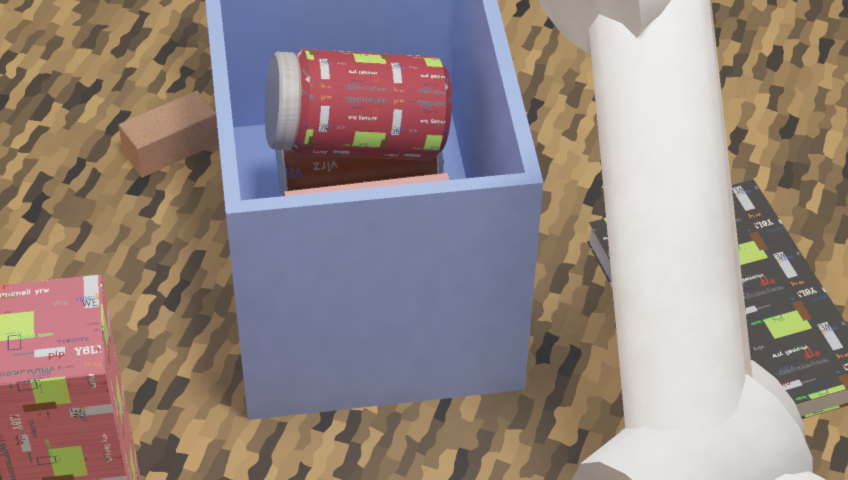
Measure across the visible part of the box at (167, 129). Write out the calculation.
Actual size ≈ 4.5 cm
Edges: (158, 107), (181, 159)
Apparent size = √((181 − 158)² + (159 − 107)²) = 57 px
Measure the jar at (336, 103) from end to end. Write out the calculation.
Actual size ≈ 13.3 cm
Edges: (265, 100), (451, 108)
Apparent size = √((451 − 265)² + (108 − 100)²) = 186 px
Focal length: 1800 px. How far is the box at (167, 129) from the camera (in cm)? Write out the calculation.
Depth = focal length × actual size / apparent size = 1800 × 4.5 / 57 = 142.1 cm
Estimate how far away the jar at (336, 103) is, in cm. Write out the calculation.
Depth = focal length × actual size / apparent size = 1800 × 13.3 / 186 = 128.7 cm
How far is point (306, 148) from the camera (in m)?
1.25
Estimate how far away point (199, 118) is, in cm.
142.8
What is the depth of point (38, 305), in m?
1.07
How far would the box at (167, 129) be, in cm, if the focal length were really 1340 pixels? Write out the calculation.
Depth = focal length × actual size / apparent size = 1340 × 4.5 / 57 = 105.8 cm
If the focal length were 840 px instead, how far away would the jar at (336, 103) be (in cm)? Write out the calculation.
Depth = focal length × actual size / apparent size = 840 × 13.3 / 186 = 60.1 cm
